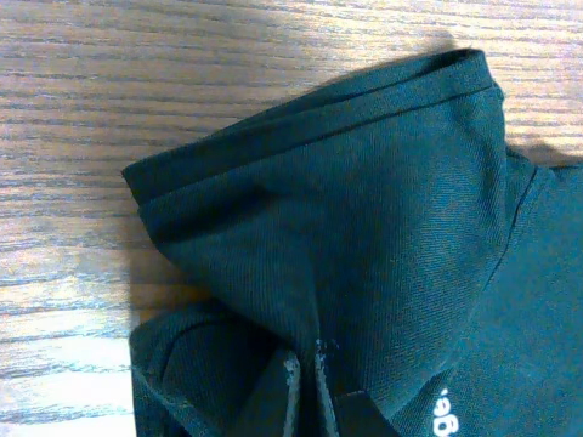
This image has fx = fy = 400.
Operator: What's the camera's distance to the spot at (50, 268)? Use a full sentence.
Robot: Measured from the camera, the spot at (50, 268) is 0.141 meters away.
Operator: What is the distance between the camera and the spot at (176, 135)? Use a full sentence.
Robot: From the lens, the spot at (176, 135) is about 0.151 meters away.
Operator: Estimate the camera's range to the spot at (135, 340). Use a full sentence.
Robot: From the viewpoint of this photo, the spot at (135, 340) is 0.145 meters away.
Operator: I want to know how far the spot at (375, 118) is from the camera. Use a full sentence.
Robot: The spot at (375, 118) lies at roughly 0.166 meters from the camera.
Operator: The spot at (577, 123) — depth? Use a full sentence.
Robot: The range from the camera to the spot at (577, 123) is 0.198 meters.
